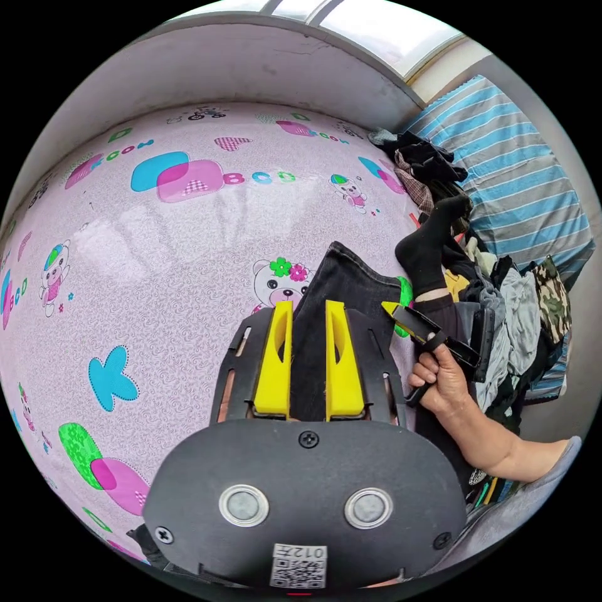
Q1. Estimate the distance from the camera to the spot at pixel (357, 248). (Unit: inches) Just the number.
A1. 11.7

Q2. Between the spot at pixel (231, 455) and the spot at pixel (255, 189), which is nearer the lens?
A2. spot at pixel (231, 455)

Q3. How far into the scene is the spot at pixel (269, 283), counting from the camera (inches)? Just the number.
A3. 8.6

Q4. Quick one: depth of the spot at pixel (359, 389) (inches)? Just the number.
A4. 2.6

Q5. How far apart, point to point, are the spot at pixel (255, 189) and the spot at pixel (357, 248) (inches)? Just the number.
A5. 8.0

